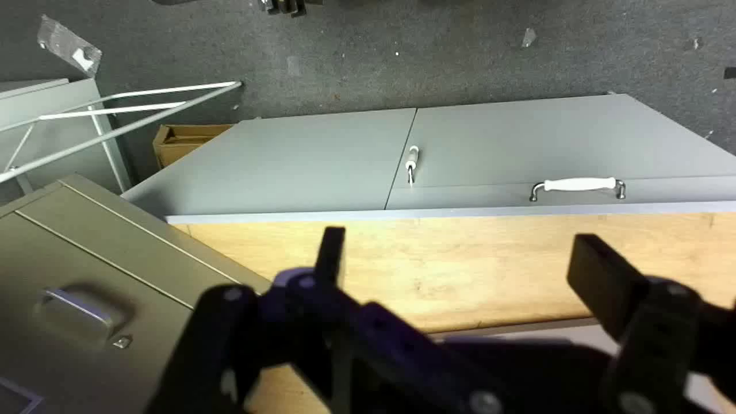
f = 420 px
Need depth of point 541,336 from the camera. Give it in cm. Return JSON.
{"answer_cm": 66.3}
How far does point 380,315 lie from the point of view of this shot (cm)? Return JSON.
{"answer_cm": 9.6}
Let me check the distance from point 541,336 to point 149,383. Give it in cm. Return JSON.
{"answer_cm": 55.0}
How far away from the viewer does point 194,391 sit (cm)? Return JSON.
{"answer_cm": 7.8}
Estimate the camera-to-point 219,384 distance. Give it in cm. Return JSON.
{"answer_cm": 8.1}
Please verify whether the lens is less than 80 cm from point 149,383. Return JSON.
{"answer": true}
